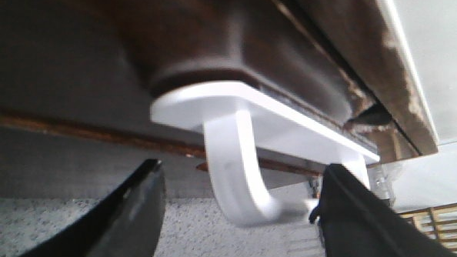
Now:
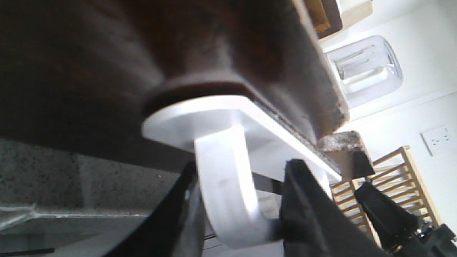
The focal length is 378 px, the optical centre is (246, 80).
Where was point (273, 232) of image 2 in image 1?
on the gripper
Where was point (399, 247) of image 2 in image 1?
out of view
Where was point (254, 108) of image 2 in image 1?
moved
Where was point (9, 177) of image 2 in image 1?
out of view
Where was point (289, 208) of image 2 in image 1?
on the gripper
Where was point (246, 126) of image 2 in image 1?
moved
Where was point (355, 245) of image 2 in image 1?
on the gripper
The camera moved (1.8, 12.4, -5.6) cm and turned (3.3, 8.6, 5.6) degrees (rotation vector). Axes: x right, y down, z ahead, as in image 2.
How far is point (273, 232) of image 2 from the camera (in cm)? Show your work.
Same point in image 1: it moves with the camera, so can't triangulate
Depth by eye ≈ 10.0 cm
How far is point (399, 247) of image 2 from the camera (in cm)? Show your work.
Same point in image 1: out of view, so can't triangulate
Depth by eye ≈ 42.4 cm
